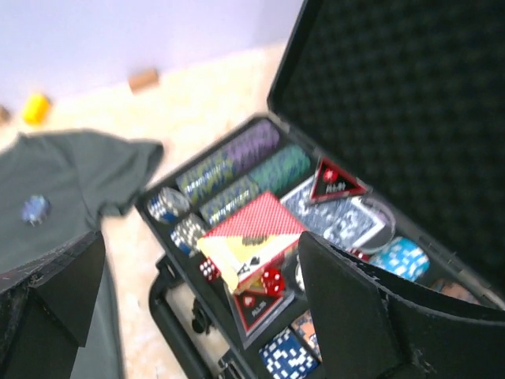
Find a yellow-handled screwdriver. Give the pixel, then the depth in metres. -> This photo doesn't show any yellow-handled screwdriver.
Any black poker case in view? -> yes
